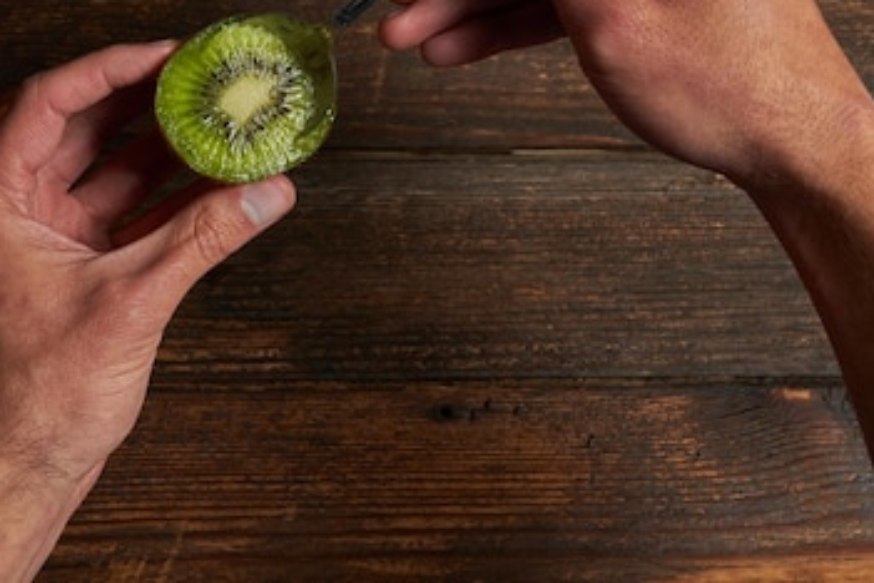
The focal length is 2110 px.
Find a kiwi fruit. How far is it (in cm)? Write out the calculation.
Pixel: (247, 95)
Edge pixels: (165, 138), (332, 53)
Size in the image = √((332 - 165)² + (138 - 53)²) = 187 px
Actual size ≈ 5.5 cm
Depth = focal length × actual size / size in the image = 2110 × 5.5 / 187 = 62.1 cm
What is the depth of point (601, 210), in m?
0.68
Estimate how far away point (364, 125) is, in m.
0.69
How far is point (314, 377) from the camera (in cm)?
67.5
